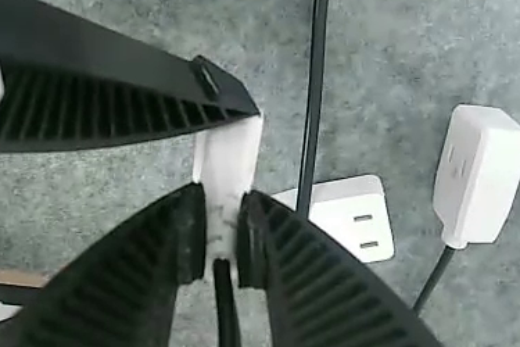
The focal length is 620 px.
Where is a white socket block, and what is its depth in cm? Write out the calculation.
Position in the image: (481, 168)
Endpoints: (437, 169), (516, 188)
Size in the image = sqrt((516 - 437)**2 + (188 - 169)**2) = 81 px
Physical size ~ 3.2 cm
Depth = focal length * physical size / size in the image = 620 * 3.2 / 81 = 24.5 cm
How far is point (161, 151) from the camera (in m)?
0.245
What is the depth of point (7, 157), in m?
0.239
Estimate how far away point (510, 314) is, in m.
0.288
